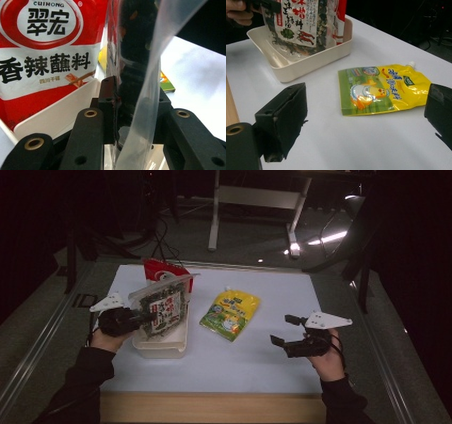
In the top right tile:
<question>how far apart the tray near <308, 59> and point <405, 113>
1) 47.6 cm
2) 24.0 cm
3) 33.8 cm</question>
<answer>2</answer>
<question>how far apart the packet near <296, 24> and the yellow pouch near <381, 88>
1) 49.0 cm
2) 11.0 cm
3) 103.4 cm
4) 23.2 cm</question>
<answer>4</answer>
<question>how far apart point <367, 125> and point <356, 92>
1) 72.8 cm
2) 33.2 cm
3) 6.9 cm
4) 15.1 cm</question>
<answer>3</answer>
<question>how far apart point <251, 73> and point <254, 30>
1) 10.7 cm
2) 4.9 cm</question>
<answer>1</answer>
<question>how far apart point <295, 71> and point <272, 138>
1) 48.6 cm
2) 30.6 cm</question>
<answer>2</answer>
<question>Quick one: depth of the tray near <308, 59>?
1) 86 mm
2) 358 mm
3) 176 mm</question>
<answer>2</answer>
